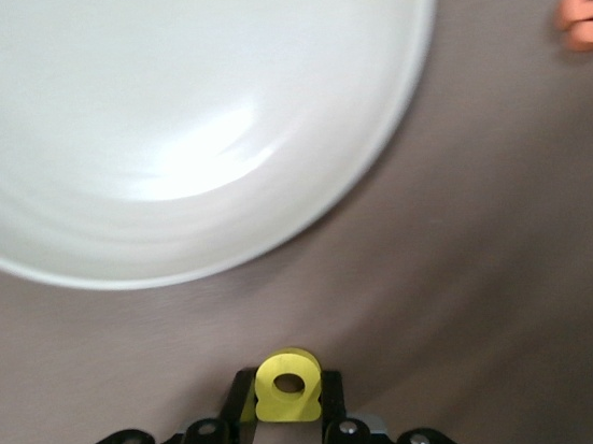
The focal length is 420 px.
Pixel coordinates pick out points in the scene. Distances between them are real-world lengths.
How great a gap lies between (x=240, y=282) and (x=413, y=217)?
0.071 metres

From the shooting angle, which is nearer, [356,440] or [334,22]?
[356,440]

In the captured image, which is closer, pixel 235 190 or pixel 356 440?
pixel 356 440

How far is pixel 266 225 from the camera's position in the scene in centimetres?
14.3

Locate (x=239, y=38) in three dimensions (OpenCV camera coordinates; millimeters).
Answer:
(-21, -69, 160)

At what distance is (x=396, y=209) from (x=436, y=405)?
0.077m

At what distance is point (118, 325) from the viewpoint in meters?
0.161

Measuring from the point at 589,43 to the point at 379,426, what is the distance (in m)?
0.161

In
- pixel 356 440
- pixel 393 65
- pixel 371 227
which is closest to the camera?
pixel 356 440

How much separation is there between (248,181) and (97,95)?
0.066 m

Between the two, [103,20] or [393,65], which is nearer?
[393,65]

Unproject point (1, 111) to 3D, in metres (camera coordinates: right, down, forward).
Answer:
(-0.109, -0.041, 0.160)

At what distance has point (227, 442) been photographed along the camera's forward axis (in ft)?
0.372

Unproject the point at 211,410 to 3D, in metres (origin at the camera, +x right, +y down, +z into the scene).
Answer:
(-0.033, 0.073, 0.159)

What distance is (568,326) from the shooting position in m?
0.154

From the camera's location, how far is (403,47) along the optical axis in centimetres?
13.4

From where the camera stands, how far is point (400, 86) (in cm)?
13.1

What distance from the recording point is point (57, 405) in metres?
0.161

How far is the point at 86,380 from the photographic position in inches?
6.34

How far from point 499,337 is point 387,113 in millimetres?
95

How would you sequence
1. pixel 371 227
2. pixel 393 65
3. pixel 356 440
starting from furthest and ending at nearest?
pixel 371 227, pixel 393 65, pixel 356 440

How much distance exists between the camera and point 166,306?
6.35 inches

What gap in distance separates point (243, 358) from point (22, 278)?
9.1cm
